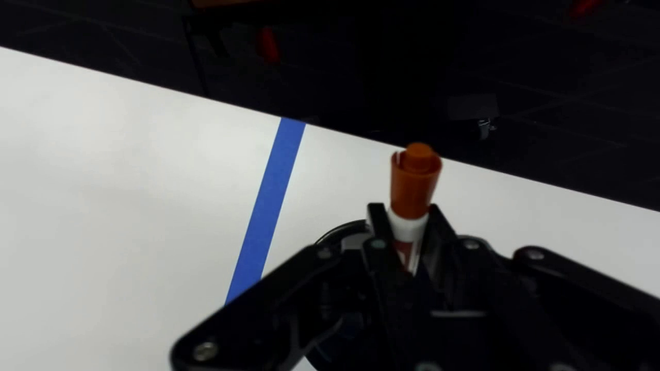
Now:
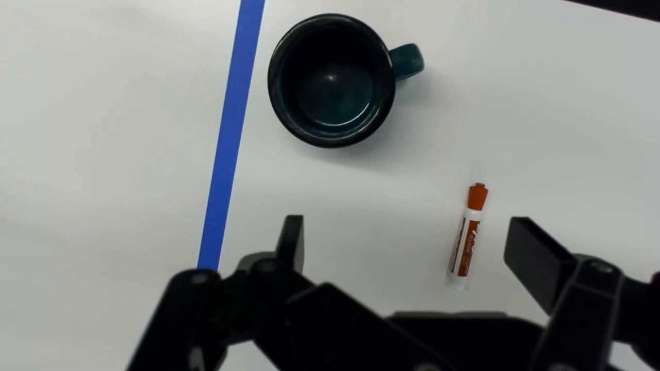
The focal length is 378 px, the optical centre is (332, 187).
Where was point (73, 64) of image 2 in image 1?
[52, 248]
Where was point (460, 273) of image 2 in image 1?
out of view
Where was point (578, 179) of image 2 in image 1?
out of view
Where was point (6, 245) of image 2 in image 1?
out of view
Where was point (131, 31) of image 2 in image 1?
[130, 214]
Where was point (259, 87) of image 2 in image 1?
hidden
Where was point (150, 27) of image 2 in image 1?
[154, 211]
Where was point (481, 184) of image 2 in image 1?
out of view
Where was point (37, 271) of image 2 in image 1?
out of view
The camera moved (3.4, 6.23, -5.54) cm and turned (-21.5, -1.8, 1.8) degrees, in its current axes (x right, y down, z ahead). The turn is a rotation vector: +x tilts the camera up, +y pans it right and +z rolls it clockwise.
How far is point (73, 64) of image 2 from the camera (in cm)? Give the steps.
In image 1: (52, 248)
Lens distortion: small
Without the rotation = (52, 248) rotated by (21.5, 1.8, -1.8) degrees = (68, 113)
Shift in y = 113 − 64 = 49 px
Pixels from centre = 113 − 187 = -74 px
Depth = (focal length × move down − pixels from centre × move ahead) ÷ shift = (378 × 6.23 − (-74) × (-5.54)) ÷ 49 = (2354.94 − 409.96) ÷ 49 = 1944.98 ÷ 49 = 39.7 cm
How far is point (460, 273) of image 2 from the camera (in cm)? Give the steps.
In image 1: out of view, so can't triangulate
Depth by eye ≈ 42.9 cm
